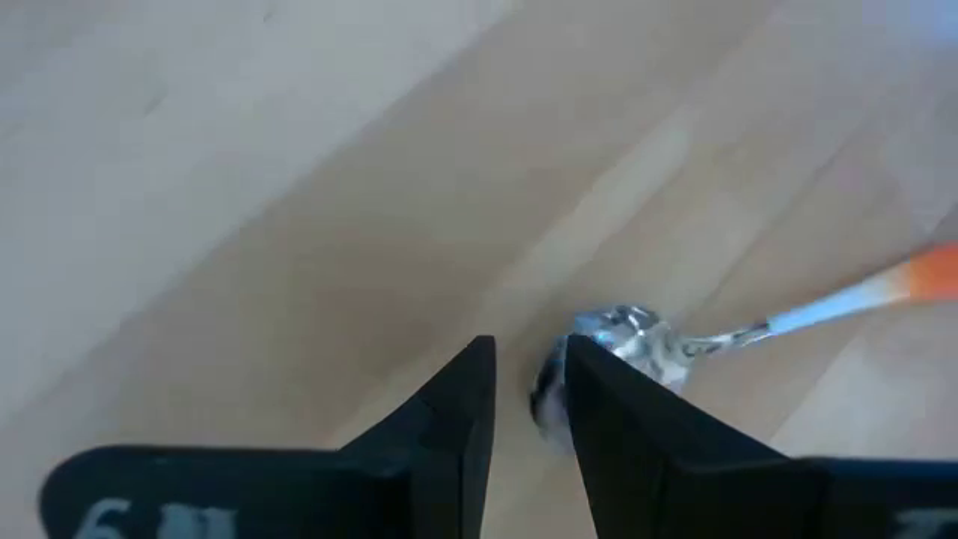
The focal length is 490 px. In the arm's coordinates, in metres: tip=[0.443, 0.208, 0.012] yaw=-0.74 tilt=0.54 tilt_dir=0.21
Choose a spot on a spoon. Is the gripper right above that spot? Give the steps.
Spoon: pixel (626, 328)
Going straight down, the gripper lands at: (522, 358)
Offset right in the picture ≈ 0.026 m
Offset up in the picture ≈ 0.006 m
Picture right, in the arm's axes = (cos(yaw), sin(yaw)) = (cos(-0.74), sin(-0.74)) = (0.738, -0.674)
Picture up, in the arm's axes = (-sin(yaw), cos(yaw)) = (0.674, 0.738)
Move = offset right × picture right + offset up × picture up = 0.026 × (0.738, -0.674) + 0.006 × (0.674, 0.738) = (0.023, -0.013) m
New position = tip + move = (0.443, 0.208) + (0.023, -0.013) = (0.466, 0.195) m
Distance to move = √(0.023² + (-0.013)²) = 0.026 m
Lined up (within 0.02 m)? 0.026 ≥ 0.02, so no
